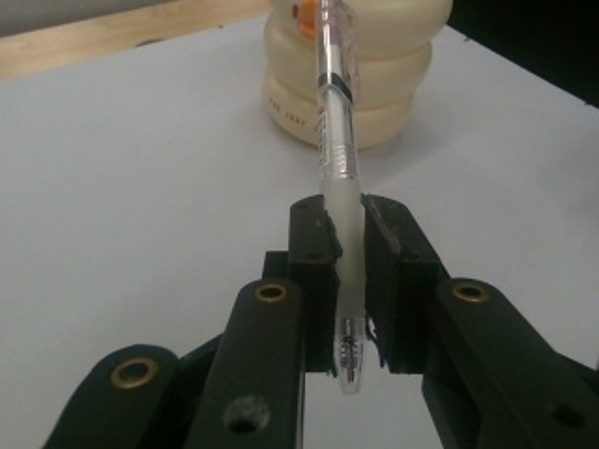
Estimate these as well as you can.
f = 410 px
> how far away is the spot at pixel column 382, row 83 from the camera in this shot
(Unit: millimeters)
220 millimeters
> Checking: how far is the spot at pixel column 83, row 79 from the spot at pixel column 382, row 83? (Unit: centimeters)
21.1 centimeters
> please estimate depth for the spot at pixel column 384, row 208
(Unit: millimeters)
97 millimeters
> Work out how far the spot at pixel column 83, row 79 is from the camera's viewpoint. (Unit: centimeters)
28.7 centimeters
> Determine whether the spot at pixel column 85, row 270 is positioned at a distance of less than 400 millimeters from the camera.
yep
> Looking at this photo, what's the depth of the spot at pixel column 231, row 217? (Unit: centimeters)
22.0 centimeters
